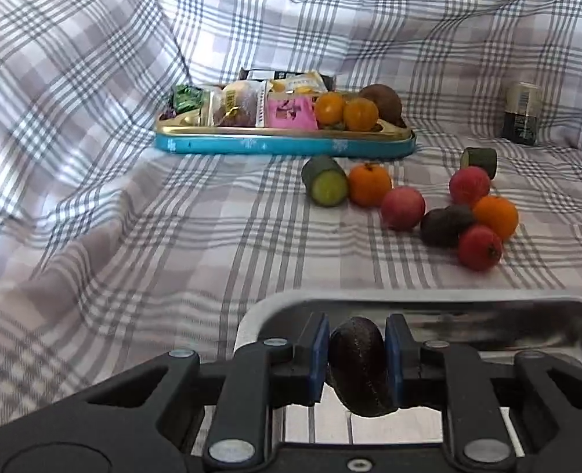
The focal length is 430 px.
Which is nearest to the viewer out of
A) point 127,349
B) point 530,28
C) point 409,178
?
point 127,349

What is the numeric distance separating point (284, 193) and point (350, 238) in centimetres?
9.3

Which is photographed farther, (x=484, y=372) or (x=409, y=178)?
(x=409, y=178)

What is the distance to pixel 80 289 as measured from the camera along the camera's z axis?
0.24 m

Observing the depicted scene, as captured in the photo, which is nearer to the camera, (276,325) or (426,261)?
(276,325)

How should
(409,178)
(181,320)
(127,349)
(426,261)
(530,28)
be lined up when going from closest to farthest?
(127,349) < (181,320) < (426,261) < (409,178) < (530,28)

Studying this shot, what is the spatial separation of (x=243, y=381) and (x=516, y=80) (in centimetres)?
65.9

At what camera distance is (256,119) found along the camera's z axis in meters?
0.46

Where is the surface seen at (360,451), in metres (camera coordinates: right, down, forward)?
(0.010, 0.034, 0.061)

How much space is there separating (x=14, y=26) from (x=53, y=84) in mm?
83

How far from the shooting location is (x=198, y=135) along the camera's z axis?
18.32 inches

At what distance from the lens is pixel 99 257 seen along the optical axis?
279 millimetres

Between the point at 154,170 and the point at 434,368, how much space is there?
0.38 meters

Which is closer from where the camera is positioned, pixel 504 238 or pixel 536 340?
pixel 536 340

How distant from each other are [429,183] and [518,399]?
376 millimetres

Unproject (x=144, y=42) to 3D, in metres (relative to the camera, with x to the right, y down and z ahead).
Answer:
(-0.217, -0.269, 0.548)

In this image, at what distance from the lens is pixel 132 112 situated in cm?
50.5

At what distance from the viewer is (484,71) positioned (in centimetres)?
58.2

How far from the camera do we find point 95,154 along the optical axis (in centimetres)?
43.7

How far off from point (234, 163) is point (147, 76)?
0.728ft

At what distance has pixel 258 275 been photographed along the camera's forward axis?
29.3 cm

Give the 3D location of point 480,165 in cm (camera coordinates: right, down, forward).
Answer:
(20.4, -7.8, 43.3)

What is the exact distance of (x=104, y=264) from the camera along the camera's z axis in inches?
11.25
